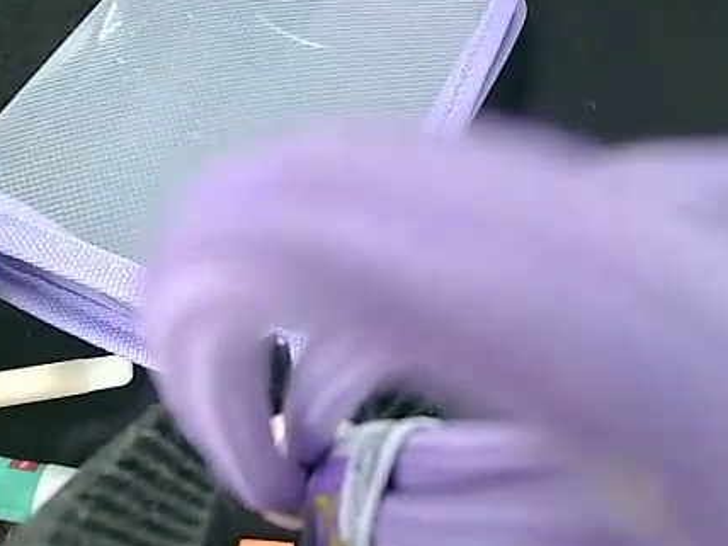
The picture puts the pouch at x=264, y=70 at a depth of 298 mm.
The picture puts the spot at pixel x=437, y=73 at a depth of 306 mm.
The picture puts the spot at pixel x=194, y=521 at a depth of 92 mm.
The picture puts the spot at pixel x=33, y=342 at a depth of 277 mm.
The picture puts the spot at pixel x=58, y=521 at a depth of 87 mm.
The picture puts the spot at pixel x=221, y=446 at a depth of 108 mm.
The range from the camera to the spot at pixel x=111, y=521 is 89 mm.
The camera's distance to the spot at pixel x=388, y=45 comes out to 308 mm.
